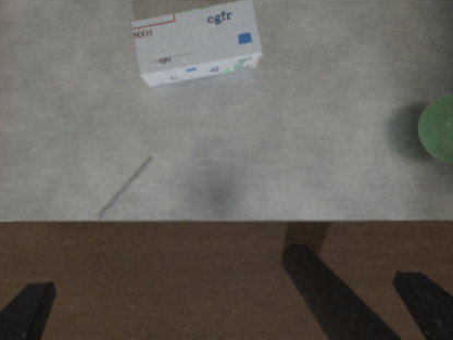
Need depth of the driver bit from the camera. Round it.

Roughly 38 cm

quick check: the driver bit left or right of the tool tip

Left

State the distance between the gripper fingertips and the ball. Round it.

Roughly 31 cm

Along the viewing direction, how far away is the box at (198, 42)? Round it.

Roughly 33 cm

From the tips of the fingers, how far is it to the point at (253, 137)? Round it.

Roughly 29 cm

